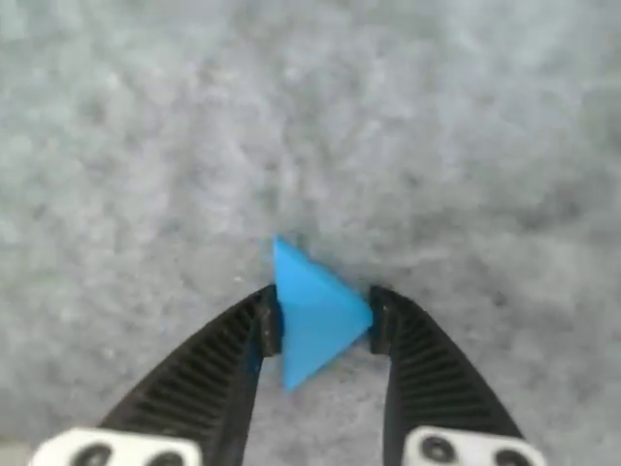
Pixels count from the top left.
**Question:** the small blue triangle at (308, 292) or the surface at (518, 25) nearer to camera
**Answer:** The surface at (518, 25) is closer.

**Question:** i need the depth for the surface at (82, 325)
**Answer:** It's about 5.4 inches away.

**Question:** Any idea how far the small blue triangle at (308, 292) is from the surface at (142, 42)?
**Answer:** ~2.9 inches

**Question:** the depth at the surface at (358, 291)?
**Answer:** Maybe 5.0 inches.

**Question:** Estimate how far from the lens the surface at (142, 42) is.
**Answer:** Its depth is about 3.9 inches.

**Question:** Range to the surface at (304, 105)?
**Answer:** It's 4.0 inches away.

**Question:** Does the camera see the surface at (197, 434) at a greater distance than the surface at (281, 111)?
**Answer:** No.

